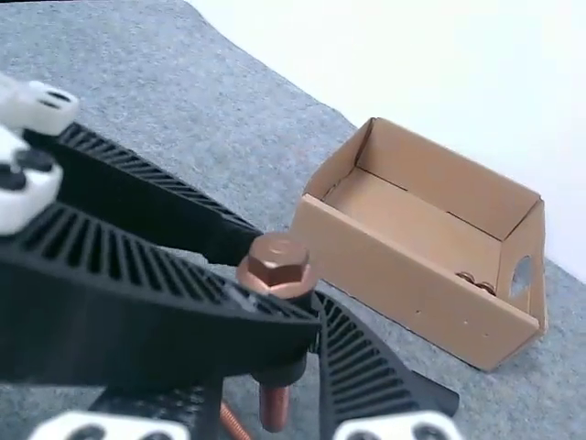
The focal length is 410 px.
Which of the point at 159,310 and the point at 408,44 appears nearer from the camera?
the point at 159,310

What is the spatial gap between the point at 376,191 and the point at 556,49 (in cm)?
21.3

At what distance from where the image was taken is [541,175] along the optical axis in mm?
439

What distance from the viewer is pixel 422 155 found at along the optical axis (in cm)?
45.0

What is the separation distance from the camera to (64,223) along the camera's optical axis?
0.07 meters

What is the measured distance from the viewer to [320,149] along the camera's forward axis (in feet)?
1.60

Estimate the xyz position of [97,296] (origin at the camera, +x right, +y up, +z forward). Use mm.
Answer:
(-31, -12, 63)

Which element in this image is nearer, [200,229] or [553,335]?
[200,229]

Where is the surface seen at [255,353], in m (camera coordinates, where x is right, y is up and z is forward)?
(-0.010, -0.029, 0.091)

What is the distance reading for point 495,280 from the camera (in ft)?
1.32

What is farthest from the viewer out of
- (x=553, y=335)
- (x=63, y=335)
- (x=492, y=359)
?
(x=553, y=335)

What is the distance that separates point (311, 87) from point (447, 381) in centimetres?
42.5

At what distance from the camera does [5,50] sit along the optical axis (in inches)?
17.93

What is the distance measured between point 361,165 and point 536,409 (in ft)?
0.94

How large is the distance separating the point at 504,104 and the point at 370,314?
0.27m

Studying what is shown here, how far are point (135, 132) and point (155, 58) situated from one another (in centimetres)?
17.6

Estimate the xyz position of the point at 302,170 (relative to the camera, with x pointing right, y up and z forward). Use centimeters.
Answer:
(0.1, 5.5, 44.9)

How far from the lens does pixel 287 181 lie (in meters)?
0.43

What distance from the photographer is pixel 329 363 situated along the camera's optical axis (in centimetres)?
9.6

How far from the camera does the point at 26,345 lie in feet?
0.20

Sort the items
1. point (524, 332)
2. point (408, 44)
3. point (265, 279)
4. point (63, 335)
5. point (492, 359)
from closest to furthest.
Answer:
1. point (63, 335)
2. point (265, 279)
3. point (524, 332)
4. point (492, 359)
5. point (408, 44)

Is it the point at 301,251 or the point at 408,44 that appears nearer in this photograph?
the point at 301,251

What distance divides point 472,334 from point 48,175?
11.82 inches
